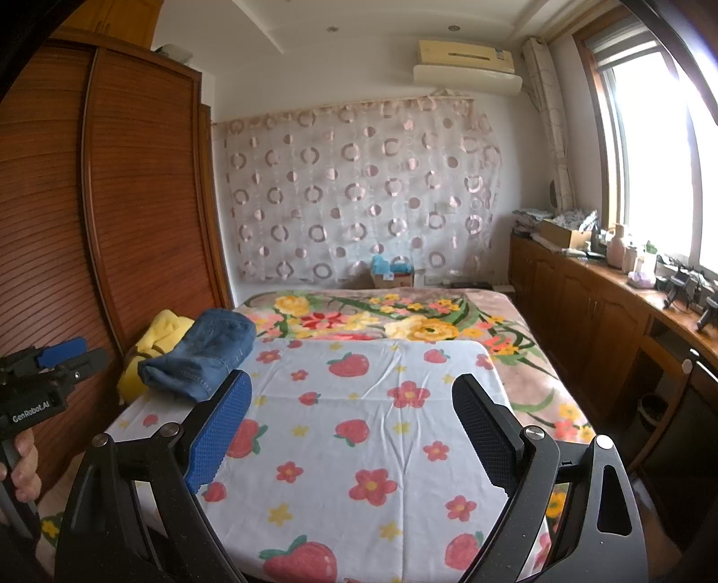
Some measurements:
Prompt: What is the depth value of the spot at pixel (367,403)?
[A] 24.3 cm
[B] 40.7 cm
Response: B

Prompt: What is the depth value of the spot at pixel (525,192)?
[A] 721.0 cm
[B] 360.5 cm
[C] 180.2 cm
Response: C

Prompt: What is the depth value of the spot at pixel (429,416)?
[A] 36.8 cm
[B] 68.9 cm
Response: A

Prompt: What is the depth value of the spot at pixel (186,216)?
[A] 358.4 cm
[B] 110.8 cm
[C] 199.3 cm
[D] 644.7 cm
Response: B

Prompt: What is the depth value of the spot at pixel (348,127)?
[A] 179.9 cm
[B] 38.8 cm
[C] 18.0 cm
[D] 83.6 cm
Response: A

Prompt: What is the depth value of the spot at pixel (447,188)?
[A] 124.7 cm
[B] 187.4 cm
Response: B

